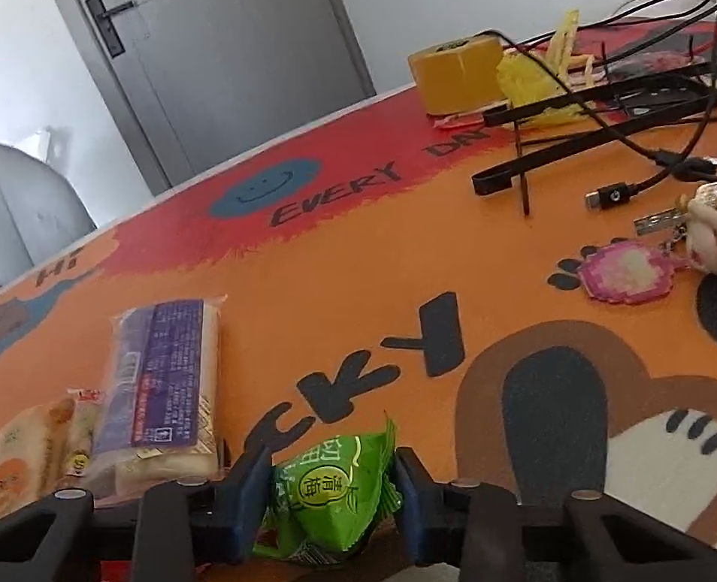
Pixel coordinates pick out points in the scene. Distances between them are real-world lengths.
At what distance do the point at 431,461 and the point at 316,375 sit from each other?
0.235 feet

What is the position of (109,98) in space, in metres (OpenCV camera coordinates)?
(-0.830, -0.663, 1.693)

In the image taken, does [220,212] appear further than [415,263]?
Yes

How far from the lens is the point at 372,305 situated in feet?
0.845

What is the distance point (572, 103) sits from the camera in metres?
0.360

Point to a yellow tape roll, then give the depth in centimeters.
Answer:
(455,68), 41.9 centimeters

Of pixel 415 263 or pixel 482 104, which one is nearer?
pixel 415 263

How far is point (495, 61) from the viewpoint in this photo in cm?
41.8

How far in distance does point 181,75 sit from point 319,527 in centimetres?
190.4

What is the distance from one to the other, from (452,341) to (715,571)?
0.163 metres

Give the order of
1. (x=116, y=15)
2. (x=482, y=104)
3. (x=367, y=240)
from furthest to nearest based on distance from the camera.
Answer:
1. (x=116, y=15)
2. (x=482, y=104)
3. (x=367, y=240)

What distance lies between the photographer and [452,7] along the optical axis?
1.146m

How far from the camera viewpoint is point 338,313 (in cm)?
26.2

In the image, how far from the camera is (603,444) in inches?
6.15

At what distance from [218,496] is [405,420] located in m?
0.104

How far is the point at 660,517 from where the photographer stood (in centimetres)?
12.9

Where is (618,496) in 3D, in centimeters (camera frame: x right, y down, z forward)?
(7.5, 5.7, 14.0)

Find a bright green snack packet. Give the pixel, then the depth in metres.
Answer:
(334,496), 0.118 metres

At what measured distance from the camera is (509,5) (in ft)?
3.085
